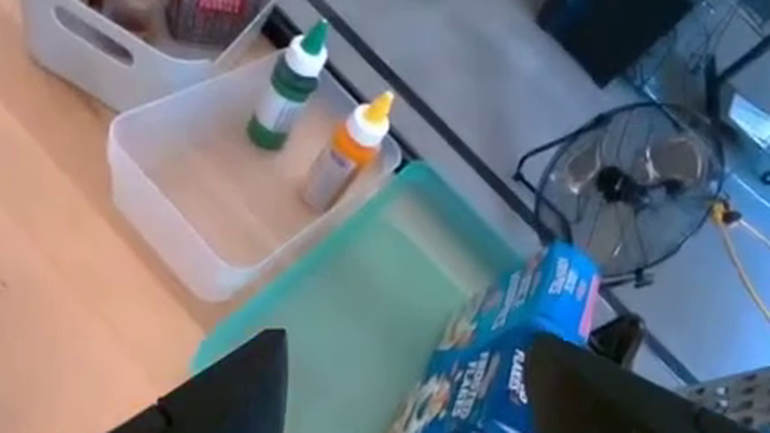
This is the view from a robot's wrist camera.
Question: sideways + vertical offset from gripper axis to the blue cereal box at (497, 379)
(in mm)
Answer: Right by 64 mm, then down by 118 mm

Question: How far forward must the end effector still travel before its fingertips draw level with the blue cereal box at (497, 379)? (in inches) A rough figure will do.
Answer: About 7 in

